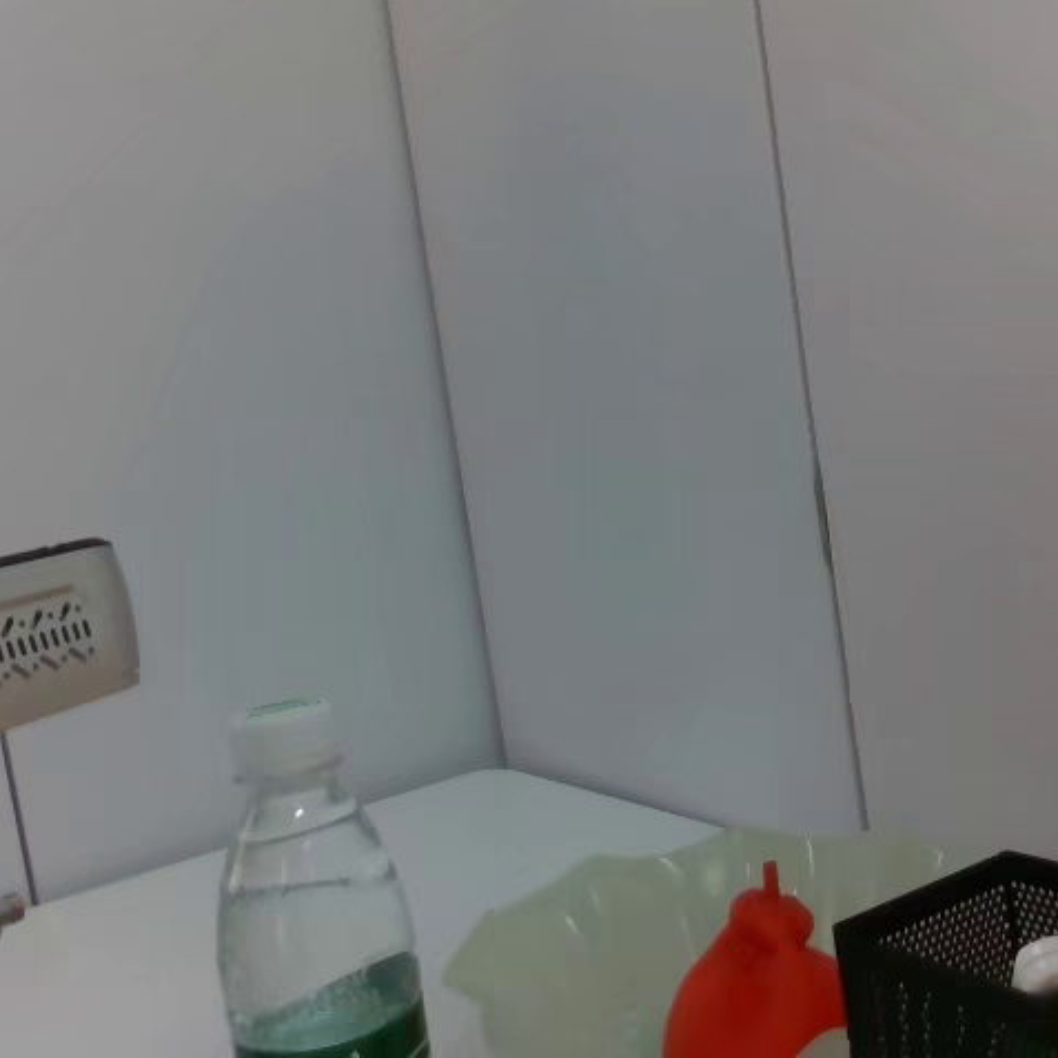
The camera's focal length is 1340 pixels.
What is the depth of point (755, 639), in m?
0.751
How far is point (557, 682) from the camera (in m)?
0.942
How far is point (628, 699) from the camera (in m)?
0.871
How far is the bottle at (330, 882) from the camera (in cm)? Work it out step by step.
Physical span ≈ 5.4 cm
Endpoints: (220, 897), (398, 874)
Span in the image = √((398 - 220)² + (897 - 874)²) = 179 px
Distance = focal length · physical span / span in the image = 1340 · 5.4 / 179 = 40.4 cm
